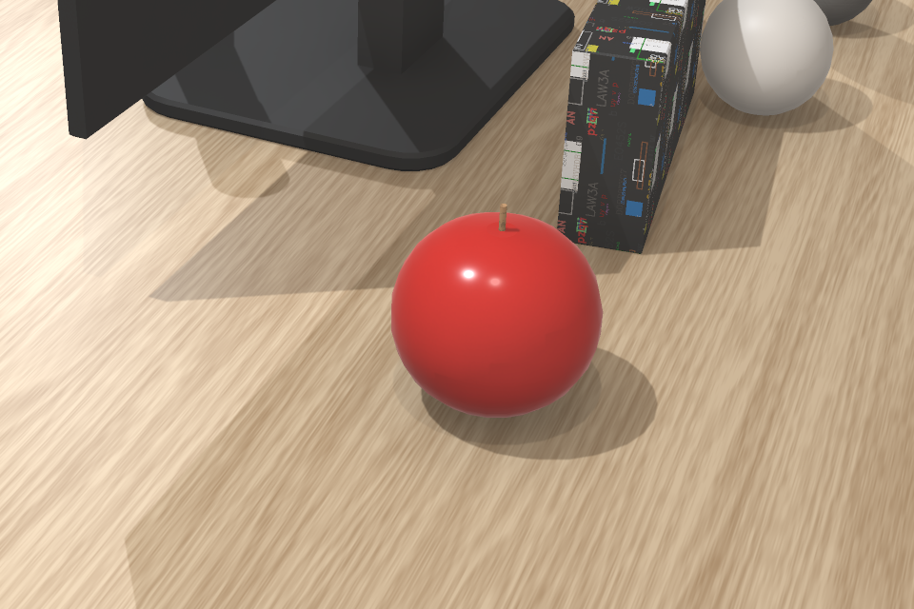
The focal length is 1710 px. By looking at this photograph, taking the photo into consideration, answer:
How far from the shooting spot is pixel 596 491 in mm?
614

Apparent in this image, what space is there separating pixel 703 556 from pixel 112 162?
1.200 ft

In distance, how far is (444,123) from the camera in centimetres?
83.6

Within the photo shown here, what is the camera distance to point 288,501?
0.60m

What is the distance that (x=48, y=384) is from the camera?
65.4 cm

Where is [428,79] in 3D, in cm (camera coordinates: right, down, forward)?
(-1.4, -11.5, 87.8)

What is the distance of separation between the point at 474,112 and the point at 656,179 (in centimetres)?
12.1

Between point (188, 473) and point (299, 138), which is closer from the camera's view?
point (188, 473)

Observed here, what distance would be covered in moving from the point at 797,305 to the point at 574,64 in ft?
0.46

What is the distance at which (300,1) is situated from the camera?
957mm

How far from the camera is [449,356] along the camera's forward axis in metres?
0.61

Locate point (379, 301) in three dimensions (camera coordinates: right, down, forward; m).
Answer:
(-0.032, -0.001, 0.715)

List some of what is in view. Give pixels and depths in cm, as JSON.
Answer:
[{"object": "ball", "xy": [766, 53], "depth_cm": 83.8}]

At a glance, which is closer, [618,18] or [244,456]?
[244,456]

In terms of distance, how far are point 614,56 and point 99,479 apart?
0.27 m

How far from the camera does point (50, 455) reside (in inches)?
24.31

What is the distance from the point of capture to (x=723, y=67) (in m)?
0.85

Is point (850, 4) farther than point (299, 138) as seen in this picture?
Yes
